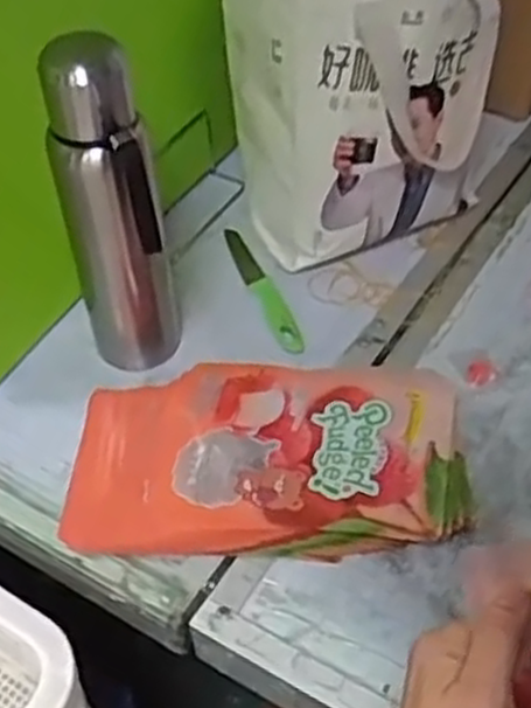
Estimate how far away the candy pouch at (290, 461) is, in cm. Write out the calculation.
Endpoints: (75, 456), (465, 466)
True size ≈ 31.6 cm
Size in pixels = √((465 - 75)² + (466 - 456)²) = 390 px
Focal length ≈ 910 px
Depth = focal length · true size / size in pixels = 910 · 31.6 / 390 = 73.7 cm
